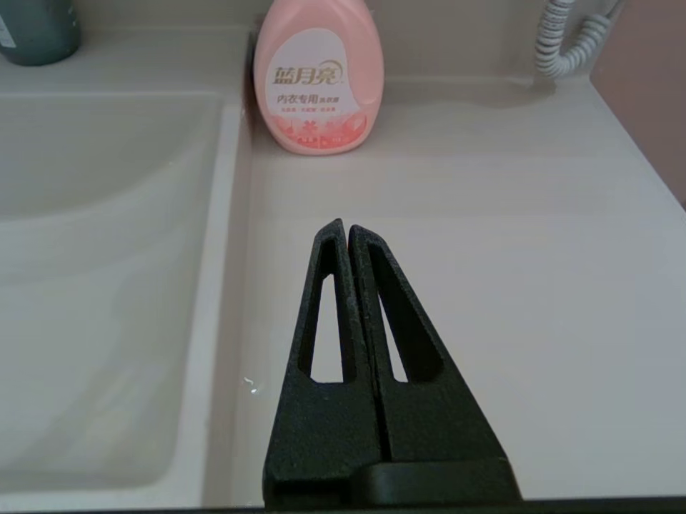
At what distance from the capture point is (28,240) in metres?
0.417

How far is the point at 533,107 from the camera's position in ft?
1.594

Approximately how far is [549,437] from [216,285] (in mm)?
221

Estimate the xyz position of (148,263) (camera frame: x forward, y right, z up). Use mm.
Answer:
(371, -162, -5)

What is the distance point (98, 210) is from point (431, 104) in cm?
35.1

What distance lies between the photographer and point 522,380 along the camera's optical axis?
301mm

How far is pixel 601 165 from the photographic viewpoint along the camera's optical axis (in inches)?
17.05

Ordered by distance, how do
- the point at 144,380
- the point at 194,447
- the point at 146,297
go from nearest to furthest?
the point at 194,447
the point at 144,380
the point at 146,297

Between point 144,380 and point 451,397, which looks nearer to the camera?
point 451,397

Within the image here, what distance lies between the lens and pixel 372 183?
404 millimetres

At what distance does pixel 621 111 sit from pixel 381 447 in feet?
2.135

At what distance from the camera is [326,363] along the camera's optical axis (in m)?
0.292

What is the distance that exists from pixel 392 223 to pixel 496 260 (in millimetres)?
86

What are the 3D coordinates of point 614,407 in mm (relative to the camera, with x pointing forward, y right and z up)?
(294, 169, -94)

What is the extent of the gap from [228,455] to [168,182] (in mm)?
260

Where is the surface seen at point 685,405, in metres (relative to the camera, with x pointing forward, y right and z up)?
(0.298, 0.215, -0.094)

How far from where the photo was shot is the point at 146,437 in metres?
0.289

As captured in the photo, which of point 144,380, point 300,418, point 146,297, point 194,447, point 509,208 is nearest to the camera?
point 300,418

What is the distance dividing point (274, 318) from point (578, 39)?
420mm

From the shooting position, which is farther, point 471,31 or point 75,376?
point 471,31

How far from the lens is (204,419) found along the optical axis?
0.742 feet

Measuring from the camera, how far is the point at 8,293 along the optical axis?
15.07 inches

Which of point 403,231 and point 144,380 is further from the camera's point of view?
point 403,231
